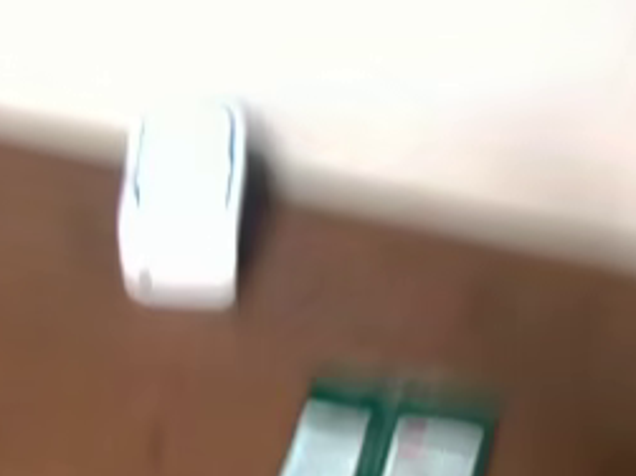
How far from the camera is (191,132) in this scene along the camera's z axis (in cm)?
67.0

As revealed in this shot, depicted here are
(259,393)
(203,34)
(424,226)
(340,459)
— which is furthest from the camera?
(424,226)

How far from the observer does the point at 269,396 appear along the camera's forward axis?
616 mm

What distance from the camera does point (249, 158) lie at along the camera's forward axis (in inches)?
29.83

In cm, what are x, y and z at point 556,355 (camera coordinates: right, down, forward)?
(19.0, 9.4, 63.3)

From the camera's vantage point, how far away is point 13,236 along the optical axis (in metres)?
0.717

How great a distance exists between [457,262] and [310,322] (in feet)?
0.453

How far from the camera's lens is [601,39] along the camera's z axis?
557 mm

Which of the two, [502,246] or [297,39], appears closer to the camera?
[297,39]

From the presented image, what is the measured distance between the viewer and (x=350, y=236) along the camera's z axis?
2.340 feet

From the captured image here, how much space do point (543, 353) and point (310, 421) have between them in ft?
0.630

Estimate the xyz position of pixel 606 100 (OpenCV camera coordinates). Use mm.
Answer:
(216, -103, 594)

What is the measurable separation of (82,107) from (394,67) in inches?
11.89

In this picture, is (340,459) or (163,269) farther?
(163,269)

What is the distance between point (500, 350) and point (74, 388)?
1.051 ft

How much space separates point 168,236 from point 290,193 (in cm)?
14.5

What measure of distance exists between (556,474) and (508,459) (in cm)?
3.6

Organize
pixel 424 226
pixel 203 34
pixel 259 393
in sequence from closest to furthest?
pixel 259 393, pixel 203 34, pixel 424 226

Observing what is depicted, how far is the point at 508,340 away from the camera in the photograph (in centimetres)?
64.3

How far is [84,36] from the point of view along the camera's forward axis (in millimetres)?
705

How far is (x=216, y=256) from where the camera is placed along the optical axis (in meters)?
0.644

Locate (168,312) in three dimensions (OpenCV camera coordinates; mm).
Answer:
(-114, 59, 665)
